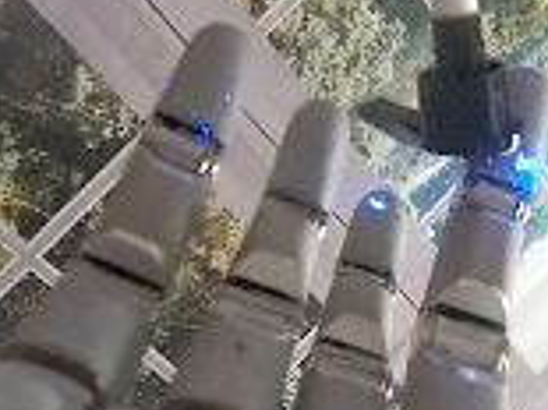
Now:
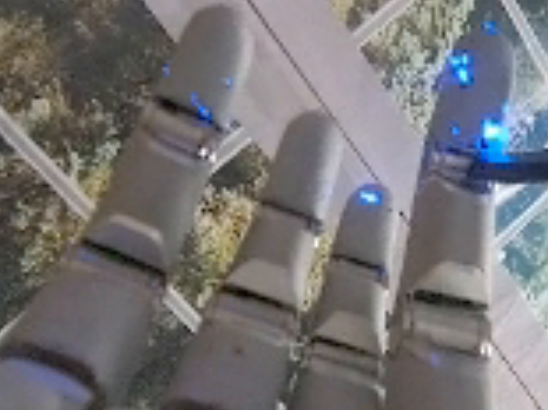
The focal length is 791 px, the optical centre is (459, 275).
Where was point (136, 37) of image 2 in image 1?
[25, 41]
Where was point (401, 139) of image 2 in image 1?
hidden
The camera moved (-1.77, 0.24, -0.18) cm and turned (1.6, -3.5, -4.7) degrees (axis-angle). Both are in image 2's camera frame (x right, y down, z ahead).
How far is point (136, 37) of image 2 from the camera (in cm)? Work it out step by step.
Match in image 1: (25, 41)
Lens distortion: small, but non-square pixels can throw off triangulation
Estimated depth ~ 51.6 cm
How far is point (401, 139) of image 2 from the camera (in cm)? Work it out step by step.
Match in image 1: hidden, so can't triangulate
Estimated depth ~ 60.6 cm
